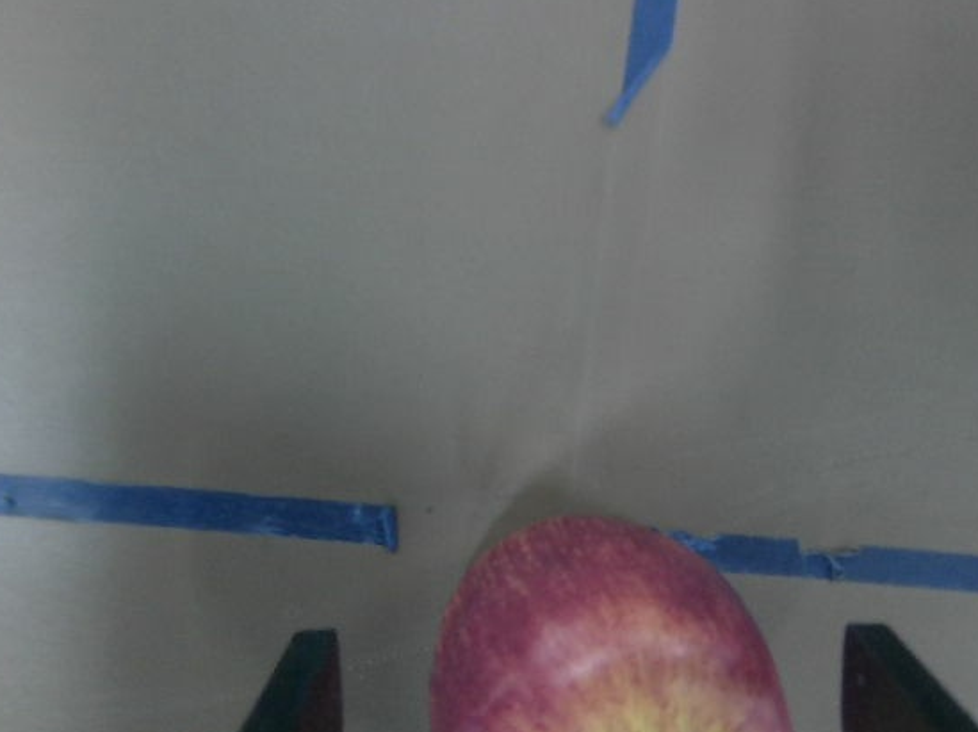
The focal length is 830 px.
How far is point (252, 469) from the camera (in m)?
0.19
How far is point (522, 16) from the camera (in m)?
0.17
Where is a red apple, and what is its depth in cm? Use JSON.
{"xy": [601, 652], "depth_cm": 15.0}
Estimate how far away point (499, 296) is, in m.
0.18
